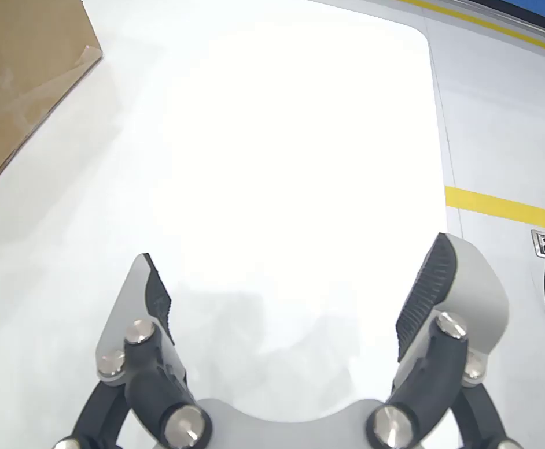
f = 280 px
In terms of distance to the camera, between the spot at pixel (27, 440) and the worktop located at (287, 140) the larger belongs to the worktop located at (287, 140).
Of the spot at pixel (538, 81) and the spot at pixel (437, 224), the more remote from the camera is the spot at pixel (538, 81).
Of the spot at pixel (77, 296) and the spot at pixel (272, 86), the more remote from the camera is the spot at pixel (272, 86).
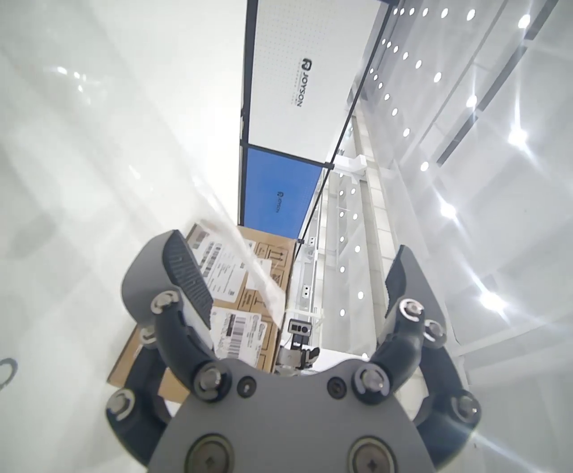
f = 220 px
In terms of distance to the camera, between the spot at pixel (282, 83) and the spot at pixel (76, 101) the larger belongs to the spot at pixel (282, 83).
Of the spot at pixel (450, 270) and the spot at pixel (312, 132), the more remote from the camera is the spot at pixel (450, 270).
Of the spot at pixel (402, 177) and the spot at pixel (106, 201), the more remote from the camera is the spot at pixel (402, 177).
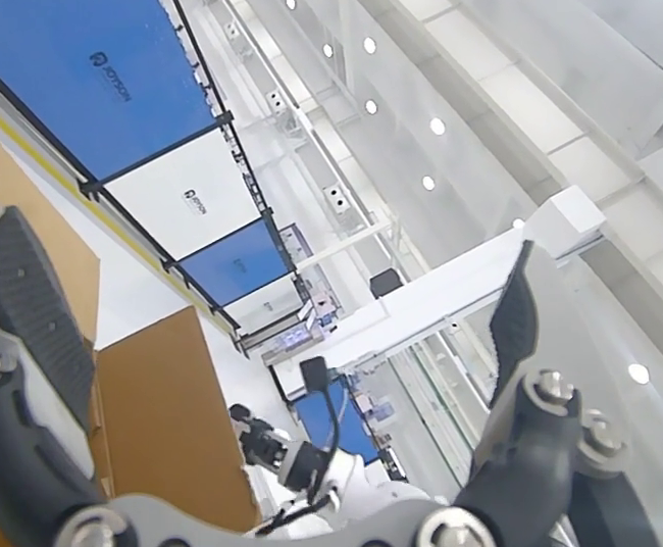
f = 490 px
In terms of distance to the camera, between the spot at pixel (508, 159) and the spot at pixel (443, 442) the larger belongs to the spot at pixel (443, 442).
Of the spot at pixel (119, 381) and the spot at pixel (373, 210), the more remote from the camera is the spot at pixel (373, 210).
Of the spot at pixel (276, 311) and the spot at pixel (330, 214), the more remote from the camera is the spot at pixel (330, 214).
